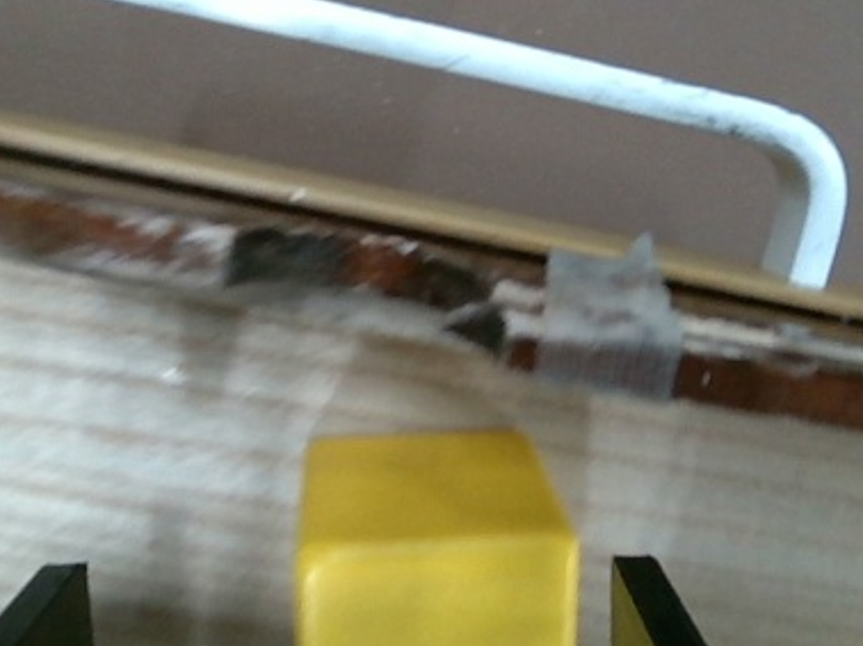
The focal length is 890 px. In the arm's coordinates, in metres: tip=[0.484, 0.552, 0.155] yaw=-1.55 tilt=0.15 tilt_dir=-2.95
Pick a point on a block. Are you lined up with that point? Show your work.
Block: at (434, 633)
Where the gripper would land: (353, 576)
Offset right in the image ~ 0.014 m
Offset up in the image ~ 0.002 m
Image right, in the arm's axes = (cos(yaw), sin(yaw)) = (cos(-1.55), sin(-1.55)) = (0.021, -1.000)
Image up, in the arm's axes = (-sin(yaw), cos(yaw)) = (1.000, 0.021)
Move = offset right * image right + offset up * image up = 0.014 * (0.021, -1.000) + 0.002 * (1.000, 0.021) = (0.002, -0.014) m
New position = tip + move = (0.484, 0.552) + (0.002, -0.014) = (0.486, 0.538) m
Distance to move = sqrt(0.002**2 + (-0.014)**2) = 0.014 m
Lined up (within 0.02 m)? 0.014 < 0.02, so yes
